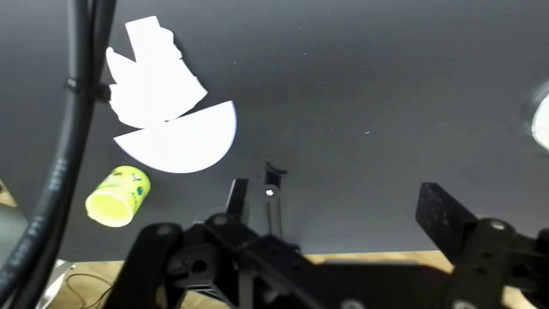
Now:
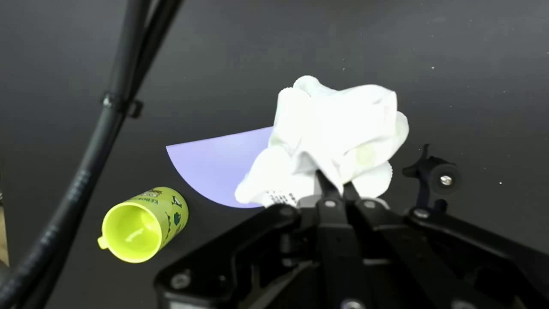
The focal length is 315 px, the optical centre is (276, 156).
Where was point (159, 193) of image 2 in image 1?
[121, 175]
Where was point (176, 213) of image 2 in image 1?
[139, 187]
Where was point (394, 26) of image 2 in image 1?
[270, 22]
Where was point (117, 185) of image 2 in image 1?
[88, 169]
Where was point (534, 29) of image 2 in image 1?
[383, 11]
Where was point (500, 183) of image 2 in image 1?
[368, 131]
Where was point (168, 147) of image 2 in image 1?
[115, 138]
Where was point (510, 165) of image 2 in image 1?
[374, 118]
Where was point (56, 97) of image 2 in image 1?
[10, 112]
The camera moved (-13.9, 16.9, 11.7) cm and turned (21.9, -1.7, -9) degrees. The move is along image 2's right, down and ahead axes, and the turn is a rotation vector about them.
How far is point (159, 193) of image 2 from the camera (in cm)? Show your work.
Same point in image 1: (121, 175)
Lens distortion: small
Without the rotation = (121, 175) rotated by (-21.9, 1.7, 9) degrees = (109, 276)
Disparity in y = 276 - 193 = 83 px
Pixels from centre = 276 - 156 = 120 px
Depth = (focal length * move down - pixels from centre * move ahead) / disparity = (315 * 16.9 - 120 * 11.7) / 83 = (5323.5 - 1404) / 83 = 3919.5 / 83 = 47.2 cm
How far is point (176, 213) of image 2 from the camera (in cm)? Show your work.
Same point in image 1: (139, 187)
Lens distortion: small
Without the rotation = (139, 187) rotated by (-21.9, 1.7, 9) degrees = (123, 293)
Disparity in y = 293 - 213 = 80 px
Pixels from centre = 293 - 156 = 137 px
Depth = (focal length * move down - pixels from centre * move ahead) / disparity = (315 * 16.9 - 137 * 11.7) / 80 = (5323.5 - 1602.9) / 80 = 3720.6 / 80 = 46.5 cm
